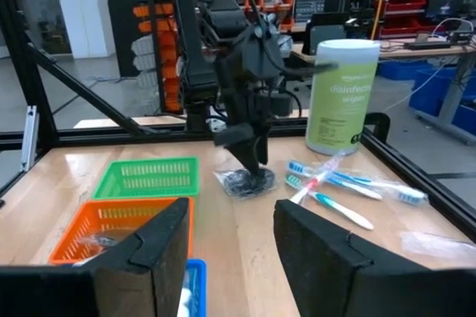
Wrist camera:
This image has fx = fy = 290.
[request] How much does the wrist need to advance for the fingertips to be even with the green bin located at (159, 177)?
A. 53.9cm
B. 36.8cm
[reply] B
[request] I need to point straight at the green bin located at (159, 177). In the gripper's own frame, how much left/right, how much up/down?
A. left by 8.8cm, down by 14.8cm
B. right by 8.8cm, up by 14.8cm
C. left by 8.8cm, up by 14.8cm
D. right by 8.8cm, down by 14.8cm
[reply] A
